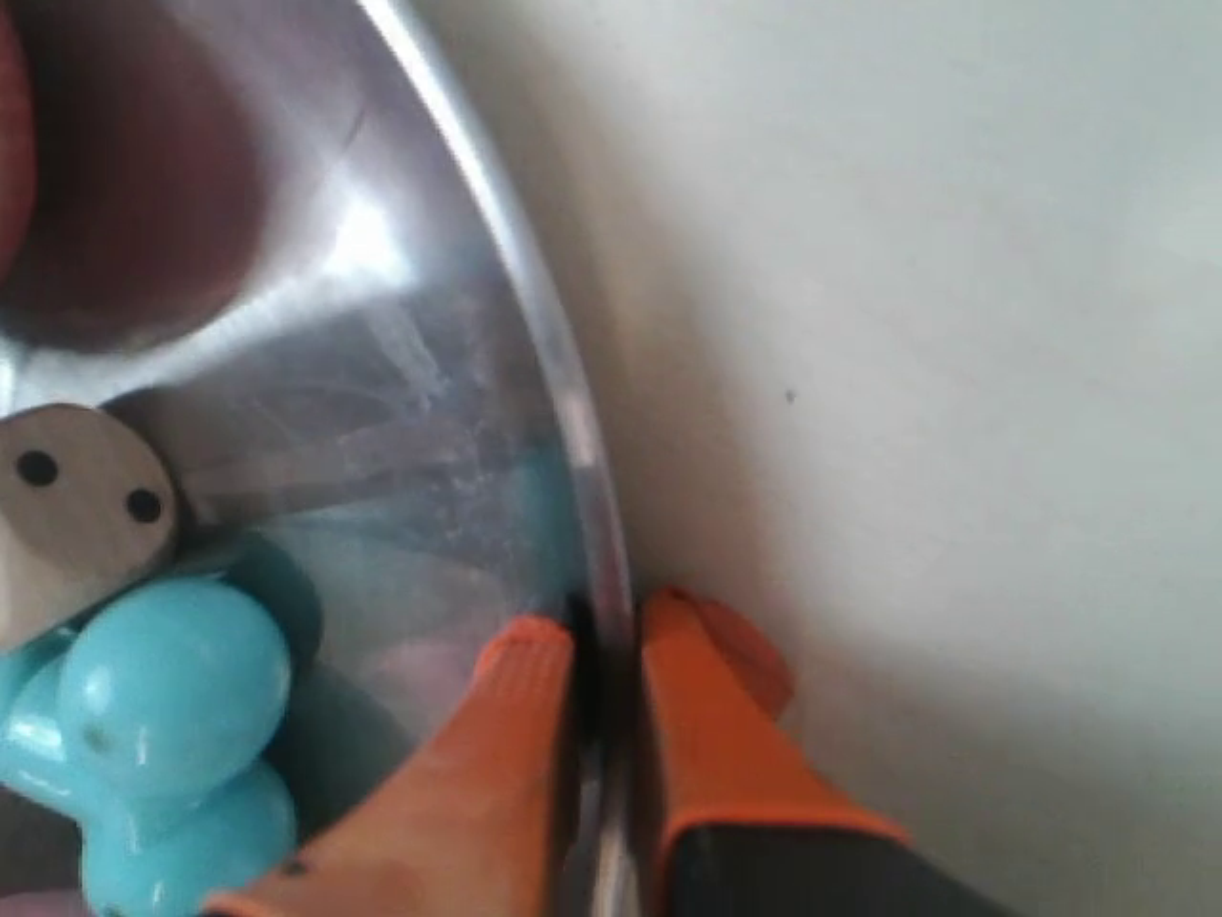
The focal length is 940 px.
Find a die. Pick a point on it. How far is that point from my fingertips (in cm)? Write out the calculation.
Where the fingertips would meet: at (604, 670), depth ≈ 12.0 cm
Die: at (77, 505), depth ≈ 12.6 cm
Forward = object depth - fingertip depth = 12.6 - 12.0 = 0.6 cm
Right of the fingertips ≈ -7.0 cm
Down from the fingertips ≈ -2.1 cm
Total distance = √(forward² + right² + down²) = √(0.6² + (-7.0)² + (-2.1)²) = 7.3 cm
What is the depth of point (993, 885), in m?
0.109
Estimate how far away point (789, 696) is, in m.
0.112
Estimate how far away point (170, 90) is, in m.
0.118
